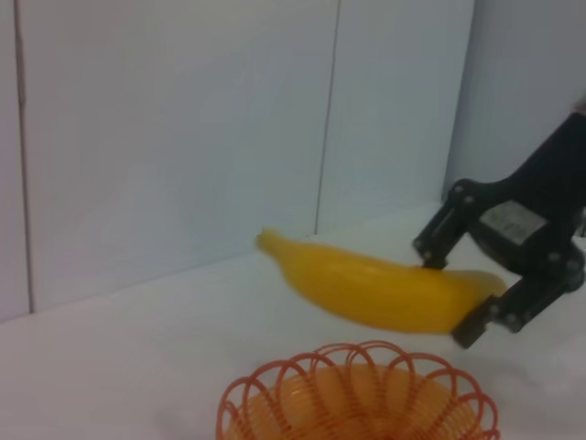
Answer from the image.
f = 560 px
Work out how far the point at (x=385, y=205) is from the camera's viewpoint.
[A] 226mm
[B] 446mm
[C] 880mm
C
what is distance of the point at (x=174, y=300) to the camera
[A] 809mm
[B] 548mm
B
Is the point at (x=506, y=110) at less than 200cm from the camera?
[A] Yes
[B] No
A
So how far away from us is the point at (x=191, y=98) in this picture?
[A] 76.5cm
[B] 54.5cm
B
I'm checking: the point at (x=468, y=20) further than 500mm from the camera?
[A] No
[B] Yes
B
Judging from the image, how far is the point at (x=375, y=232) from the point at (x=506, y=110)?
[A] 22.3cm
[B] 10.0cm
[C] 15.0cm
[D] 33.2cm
D
